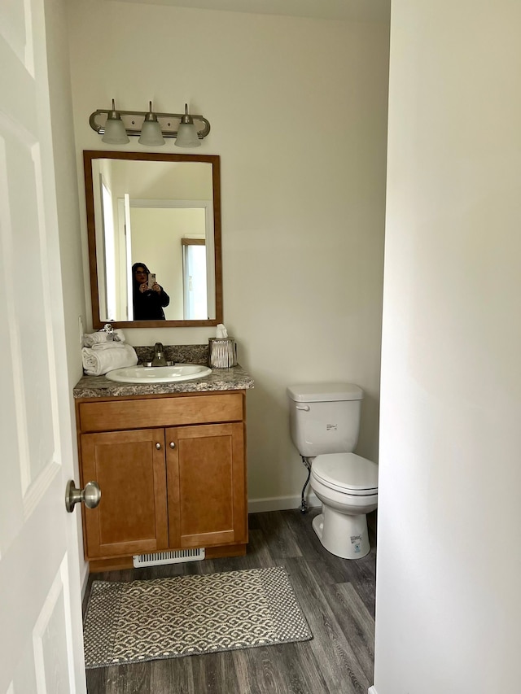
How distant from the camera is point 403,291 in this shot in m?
1.41

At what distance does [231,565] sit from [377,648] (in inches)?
40.3

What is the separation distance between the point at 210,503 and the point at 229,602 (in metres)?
0.44

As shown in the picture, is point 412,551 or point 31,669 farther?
point 412,551

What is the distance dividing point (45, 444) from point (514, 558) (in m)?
0.89

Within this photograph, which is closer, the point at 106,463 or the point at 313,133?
the point at 106,463

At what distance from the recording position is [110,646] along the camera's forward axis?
1.95 m

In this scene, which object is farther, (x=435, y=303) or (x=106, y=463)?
(x=106, y=463)

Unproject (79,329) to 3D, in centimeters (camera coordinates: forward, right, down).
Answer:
(251, -87, -8)

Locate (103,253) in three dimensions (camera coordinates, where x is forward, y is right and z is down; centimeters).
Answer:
(271, -82, -49)

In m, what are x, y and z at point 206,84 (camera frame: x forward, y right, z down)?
(2.71, -0.28, -1.37)

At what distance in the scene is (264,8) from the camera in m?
2.66

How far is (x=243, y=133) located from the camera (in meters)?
2.80

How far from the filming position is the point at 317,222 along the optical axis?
2963mm

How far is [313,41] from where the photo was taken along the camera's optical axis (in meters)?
2.82

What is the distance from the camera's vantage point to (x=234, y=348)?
280 cm

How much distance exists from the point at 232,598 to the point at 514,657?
4.82ft

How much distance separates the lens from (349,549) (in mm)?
2570

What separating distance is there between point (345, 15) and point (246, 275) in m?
1.47

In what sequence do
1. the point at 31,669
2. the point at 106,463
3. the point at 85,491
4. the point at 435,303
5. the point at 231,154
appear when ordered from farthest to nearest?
1. the point at 231,154
2. the point at 106,463
3. the point at 435,303
4. the point at 85,491
5. the point at 31,669

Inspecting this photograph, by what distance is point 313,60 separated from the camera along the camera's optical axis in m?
2.83

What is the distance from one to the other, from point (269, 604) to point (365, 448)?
128cm

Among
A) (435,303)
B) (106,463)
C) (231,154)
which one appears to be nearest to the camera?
(435,303)
